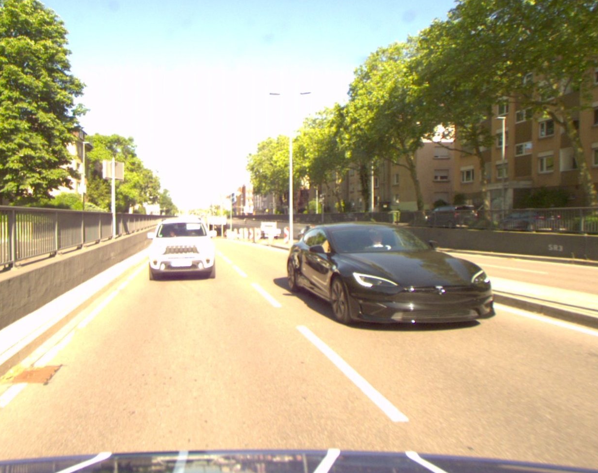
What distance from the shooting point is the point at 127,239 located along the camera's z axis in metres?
16.7

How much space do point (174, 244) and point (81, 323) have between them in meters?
4.68

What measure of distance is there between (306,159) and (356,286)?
51741mm

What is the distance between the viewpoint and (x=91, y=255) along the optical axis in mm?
10439

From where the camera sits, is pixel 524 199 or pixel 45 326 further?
pixel 524 199

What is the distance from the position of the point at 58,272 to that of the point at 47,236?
914 mm

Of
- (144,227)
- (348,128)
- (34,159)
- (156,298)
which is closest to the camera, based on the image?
(156,298)

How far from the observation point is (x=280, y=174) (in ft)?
249

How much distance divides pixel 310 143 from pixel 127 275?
49.6 metres

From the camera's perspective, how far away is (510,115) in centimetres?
4401

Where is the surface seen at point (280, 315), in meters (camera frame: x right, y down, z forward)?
(-0.42, 1.38, 8.00)

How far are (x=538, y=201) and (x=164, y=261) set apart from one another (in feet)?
113

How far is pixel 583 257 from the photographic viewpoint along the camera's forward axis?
1910 cm

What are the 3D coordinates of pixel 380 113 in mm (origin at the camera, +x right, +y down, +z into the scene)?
(6085, -10193, 39680)

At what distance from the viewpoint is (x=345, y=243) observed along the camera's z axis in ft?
28.8

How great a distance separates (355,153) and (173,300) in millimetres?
37555

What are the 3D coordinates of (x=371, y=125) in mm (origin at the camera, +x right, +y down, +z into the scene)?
(5321, -9137, 39071)

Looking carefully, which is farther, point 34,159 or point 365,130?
point 365,130

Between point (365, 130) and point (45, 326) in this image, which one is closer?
point (45, 326)

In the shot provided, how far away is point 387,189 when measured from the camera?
67203 millimetres

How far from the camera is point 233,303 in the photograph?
29.5 ft

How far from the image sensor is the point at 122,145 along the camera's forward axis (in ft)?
211

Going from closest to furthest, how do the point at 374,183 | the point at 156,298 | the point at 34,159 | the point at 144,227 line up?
the point at 156,298, the point at 34,159, the point at 144,227, the point at 374,183
